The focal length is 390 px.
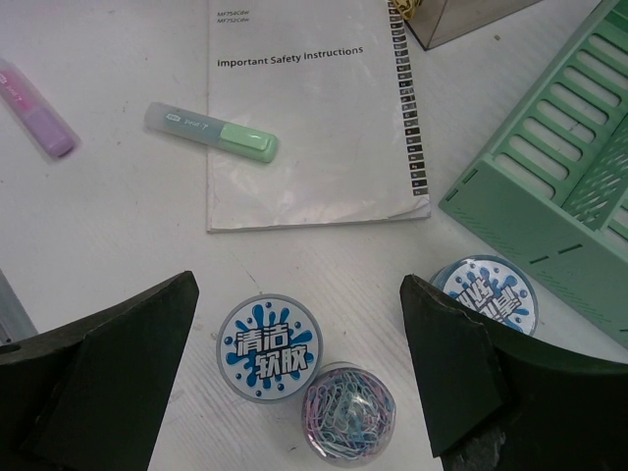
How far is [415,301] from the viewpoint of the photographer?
13.1 centimetres

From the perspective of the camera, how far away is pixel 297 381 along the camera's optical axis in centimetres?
22.4

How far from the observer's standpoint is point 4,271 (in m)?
0.308

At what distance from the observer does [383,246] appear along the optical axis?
0.315 m

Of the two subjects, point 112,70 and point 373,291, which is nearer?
point 373,291

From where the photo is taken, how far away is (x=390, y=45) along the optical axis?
34.3cm

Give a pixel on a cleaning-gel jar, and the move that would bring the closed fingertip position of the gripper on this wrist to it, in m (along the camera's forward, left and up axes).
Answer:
(268, 348), offset (0.079, 0.021, -0.047)

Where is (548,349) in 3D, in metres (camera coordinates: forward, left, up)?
(0.079, -0.049, -0.023)

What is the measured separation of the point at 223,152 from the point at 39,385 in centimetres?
28.4

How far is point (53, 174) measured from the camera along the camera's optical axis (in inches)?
12.93

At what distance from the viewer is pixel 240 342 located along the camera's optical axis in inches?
9.00

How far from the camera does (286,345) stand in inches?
9.00

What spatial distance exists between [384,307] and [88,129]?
0.300 meters

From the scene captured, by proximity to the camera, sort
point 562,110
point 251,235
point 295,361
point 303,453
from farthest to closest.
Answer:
point 562,110 > point 251,235 > point 303,453 > point 295,361

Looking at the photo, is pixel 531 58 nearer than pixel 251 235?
No

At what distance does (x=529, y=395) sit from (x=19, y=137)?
421mm

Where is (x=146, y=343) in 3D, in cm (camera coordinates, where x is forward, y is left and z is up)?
(10.7, 4.7, -2.9)

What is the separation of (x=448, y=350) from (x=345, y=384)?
15.8cm
